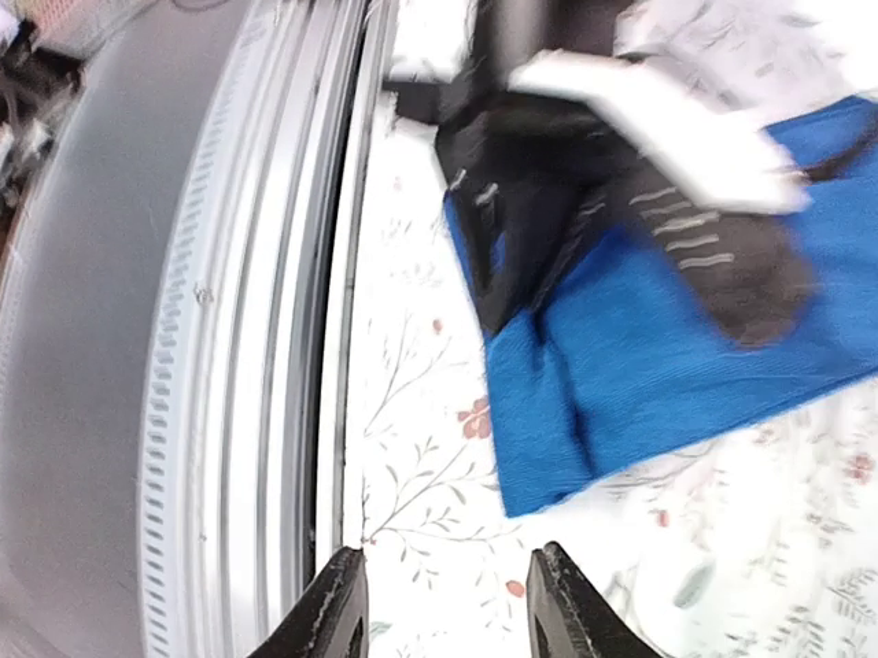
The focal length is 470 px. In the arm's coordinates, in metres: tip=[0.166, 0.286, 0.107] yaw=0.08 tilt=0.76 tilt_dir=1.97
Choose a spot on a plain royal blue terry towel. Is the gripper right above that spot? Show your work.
Plain royal blue terry towel: pixel (633, 377)
Going straight down, the gripper lands at: (509, 513)
Offset right in the picture ≈ 0.051 m
Offset up in the picture ≈ 0.051 m
Picture right, in the arm's axes = (cos(yaw), sin(yaw)) = (cos(0.08), sin(0.08)) = (0.997, 0.080)
Picture up, in the arm's axes = (-sin(yaw), cos(yaw)) = (-0.080, 0.997)
Move = offset right × picture right + offset up × picture up = 0.051 × (0.997, 0.080) + 0.051 × (-0.080, 0.997) = (0.047, 0.055) m
Target = tip + move = (0.166, 0.286) + (0.047, 0.055) = (0.213, 0.341) m
Length of the move = √(0.047² + 0.055²) = 0.072 m
Lined up (within 0.02 m)? 0.072 ≥ 0.02, so no
